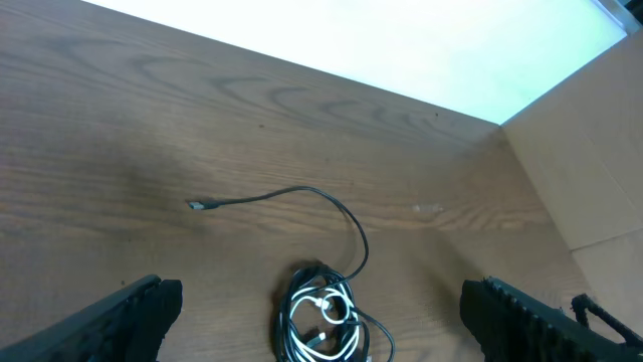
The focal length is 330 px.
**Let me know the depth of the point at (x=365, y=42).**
approx. 24.9 in

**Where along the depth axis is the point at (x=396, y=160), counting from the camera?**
approx. 25.7 in

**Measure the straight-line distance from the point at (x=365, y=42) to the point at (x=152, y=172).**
approx. 18.0 in

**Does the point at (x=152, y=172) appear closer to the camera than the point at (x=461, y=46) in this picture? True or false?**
true

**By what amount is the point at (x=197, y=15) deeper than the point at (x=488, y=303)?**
approx. 16.2 in

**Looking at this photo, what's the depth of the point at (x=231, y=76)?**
approx. 20.9 in

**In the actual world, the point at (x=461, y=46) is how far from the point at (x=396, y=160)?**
approx. 11.8 in

